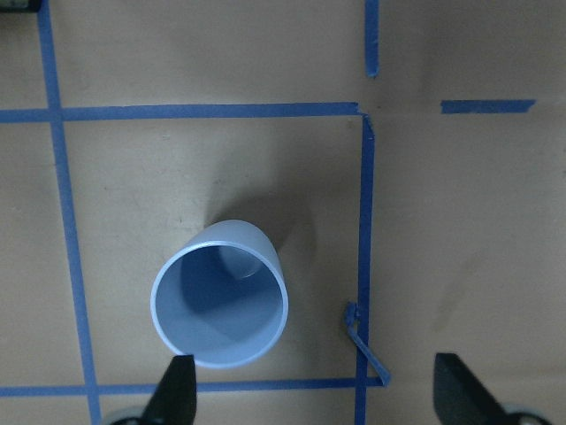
**what is distance of the spot at pixel (294, 227) to the camera
(Unit: metres) Digits only.**
0.332

**which is nearer, the spot at pixel (316, 314) or the spot at pixel (225, 55)**
spot at pixel (225, 55)

**Could you work out the distance between the spot at pixel (294, 227) and the spot at pixel (258, 174)? (Unit: metres) Digits only.**
0.052

**Estimate the true distance between the spot at pixel (316, 314) and the spot at pixel (527, 331). (Unit: metres) Digits only.**
0.188

**Tell me how far into the scene the spot at pixel (527, 331) sits, measured from the camera. (Unit: metres) Digits only.**
0.359

